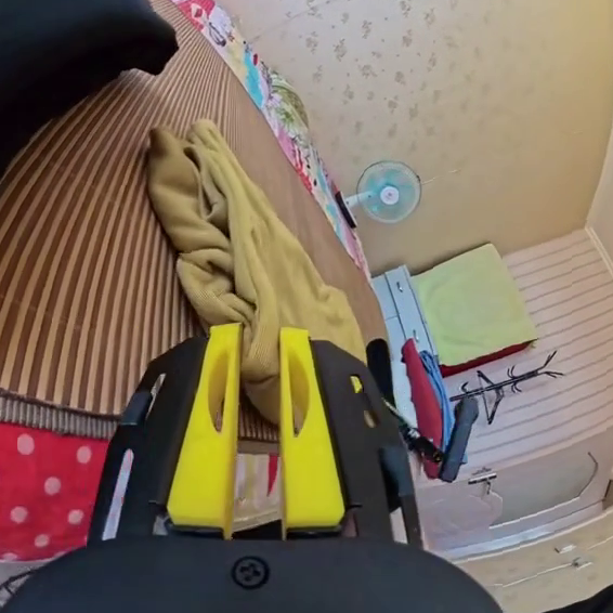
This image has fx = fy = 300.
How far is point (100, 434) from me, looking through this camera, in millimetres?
132 mm.
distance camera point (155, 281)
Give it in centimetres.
22.1 cm.
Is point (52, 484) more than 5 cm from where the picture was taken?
Yes.
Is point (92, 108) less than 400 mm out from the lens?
Yes.
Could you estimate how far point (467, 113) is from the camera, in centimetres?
166.2 cm.
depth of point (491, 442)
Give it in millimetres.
2291 mm.
